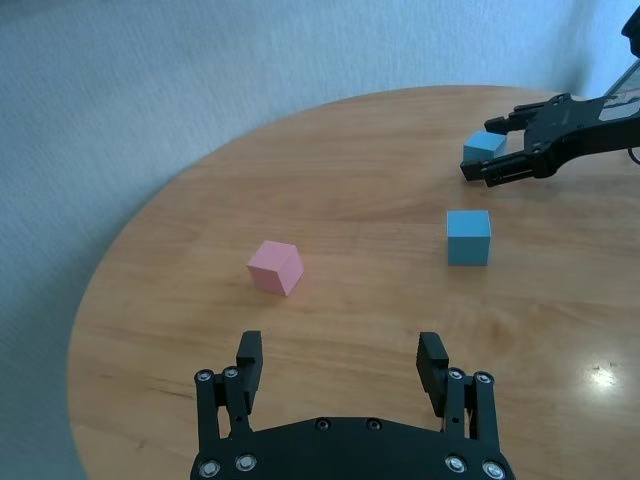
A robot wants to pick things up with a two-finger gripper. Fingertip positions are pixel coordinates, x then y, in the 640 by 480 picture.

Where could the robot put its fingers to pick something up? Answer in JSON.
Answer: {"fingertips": [[433, 245], [502, 245]]}

